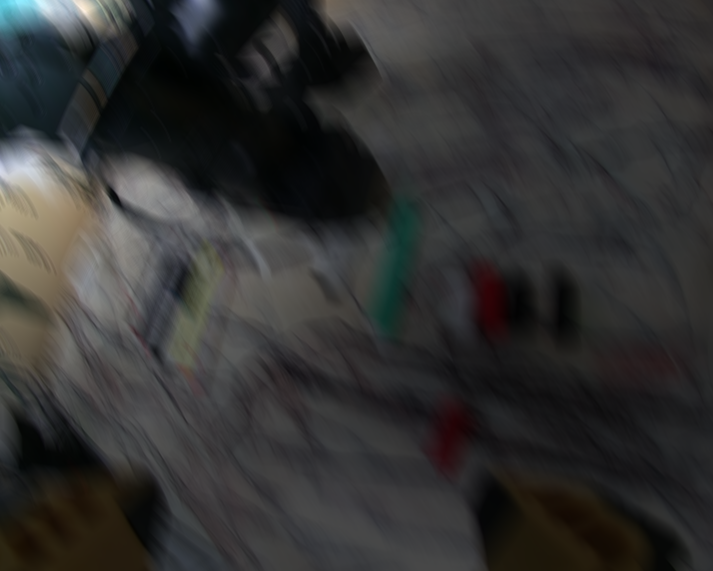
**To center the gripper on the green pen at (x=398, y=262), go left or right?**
Right

